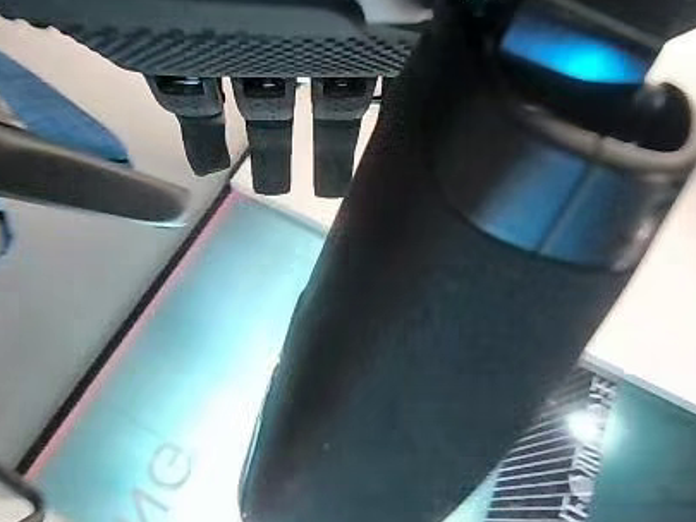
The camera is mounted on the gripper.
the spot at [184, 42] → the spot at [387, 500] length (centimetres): 7.0
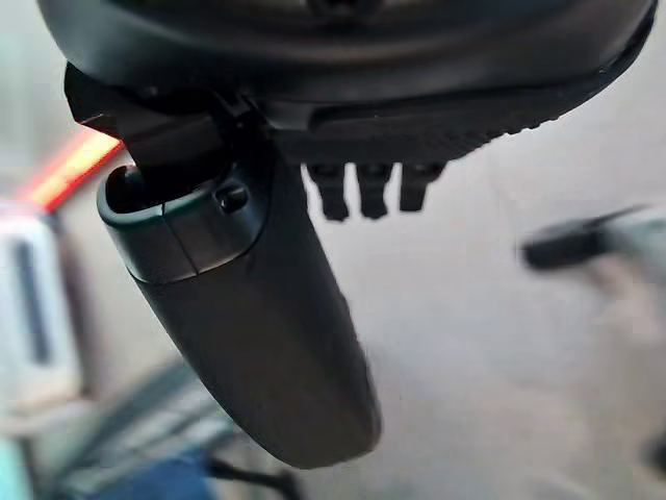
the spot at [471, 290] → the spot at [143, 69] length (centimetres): 58.0
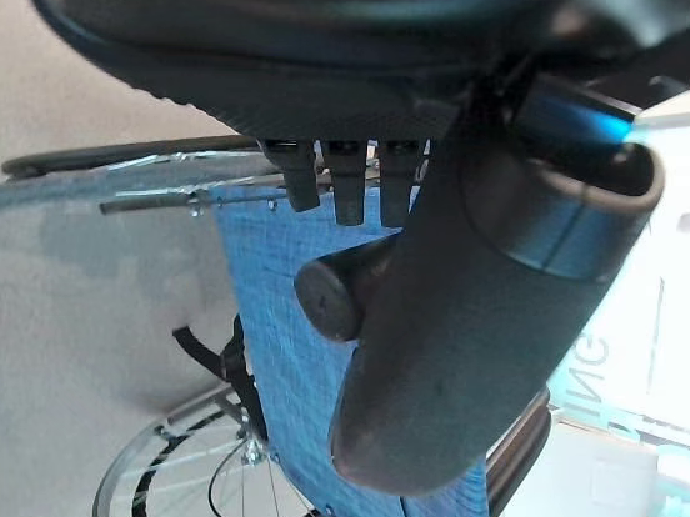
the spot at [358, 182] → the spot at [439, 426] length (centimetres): 10.7
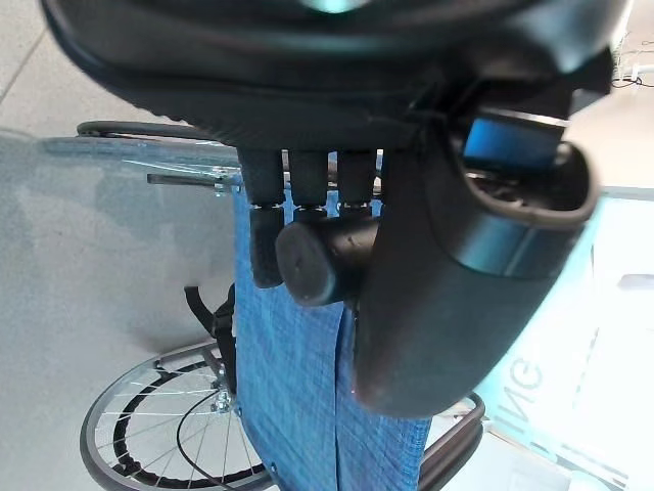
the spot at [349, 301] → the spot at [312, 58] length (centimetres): 5.5
